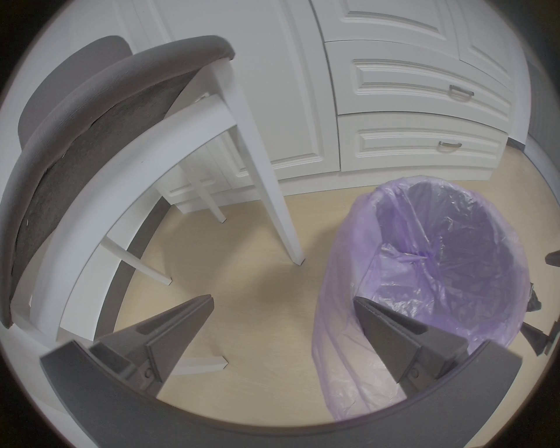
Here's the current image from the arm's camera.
Question: distance camera point (215, 120)
A rough figure will do. Don't use digits.
Answer: twelve centimetres

Question: What is the distance between the camera and point (285, 155)? A rough figure will do. Don't use digits.
Answer: forty-four centimetres

Question: How far is point (229, 229) away from point (332, 90)? A rough figure will do. Don't use digits.
Answer: fifty-four centimetres

Question: Let me know whether point (229, 229) is farther from the camera than 31 centimetres. Return a boolean.
Answer: true

Question: dist point (215, 120) to point (285, 155)? A rough figure will do. Don't use digits.
Answer: thirty-four centimetres

Question: Please tell me the depth of point (242, 262) as seen from the camera. A rough figure will do. Don't use digits.
Answer: forty-five centimetres

Question: What's the camera depth reading for point (245, 223)? A rough figure will do. Don't use digits.
Answer: fifty-five centimetres

